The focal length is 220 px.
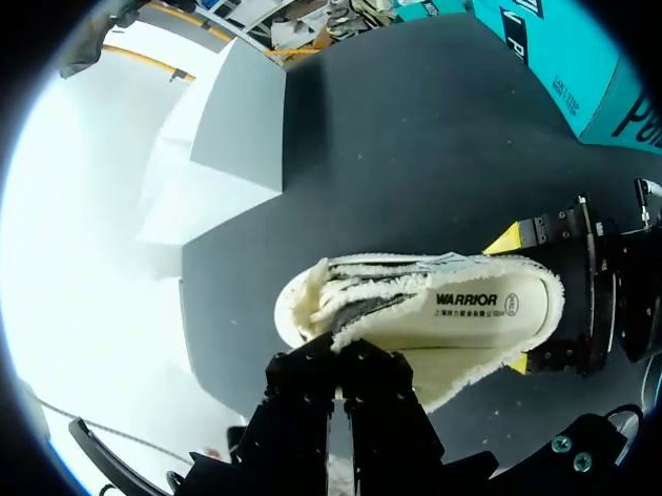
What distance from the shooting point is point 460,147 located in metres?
0.18

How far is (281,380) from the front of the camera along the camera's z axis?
0.07 metres

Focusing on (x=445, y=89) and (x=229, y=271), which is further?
(x=229, y=271)

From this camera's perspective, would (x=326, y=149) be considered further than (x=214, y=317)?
No

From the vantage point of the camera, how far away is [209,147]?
19.5cm

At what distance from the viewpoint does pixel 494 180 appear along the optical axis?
0.16 m

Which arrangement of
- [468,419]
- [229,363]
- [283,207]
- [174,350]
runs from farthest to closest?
[174,350]
[229,363]
[283,207]
[468,419]

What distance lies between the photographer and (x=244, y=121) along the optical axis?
243 millimetres

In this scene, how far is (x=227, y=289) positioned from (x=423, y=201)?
0.33m

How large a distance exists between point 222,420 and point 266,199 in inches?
67.23

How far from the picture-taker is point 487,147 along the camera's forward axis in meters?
0.16

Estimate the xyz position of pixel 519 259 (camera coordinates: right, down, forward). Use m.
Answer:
(0.138, 0.007, 0.120)

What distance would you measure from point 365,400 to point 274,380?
3.2 centimetres

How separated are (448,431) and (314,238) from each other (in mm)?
274

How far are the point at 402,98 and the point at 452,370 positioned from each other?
0.916ft

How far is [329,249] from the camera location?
0.815ft

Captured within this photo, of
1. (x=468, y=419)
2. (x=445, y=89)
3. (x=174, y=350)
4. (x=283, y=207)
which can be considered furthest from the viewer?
(x=174, y=350)

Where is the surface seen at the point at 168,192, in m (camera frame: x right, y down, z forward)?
(-0.205, -0.071, 0.220)

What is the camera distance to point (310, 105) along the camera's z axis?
292 millimetres

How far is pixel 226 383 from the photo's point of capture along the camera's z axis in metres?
0.35

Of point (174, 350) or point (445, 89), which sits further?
point (174, 350)

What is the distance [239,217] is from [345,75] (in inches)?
11.26

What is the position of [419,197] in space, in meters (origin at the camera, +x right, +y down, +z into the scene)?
(0.086, -0.050, 0.200)
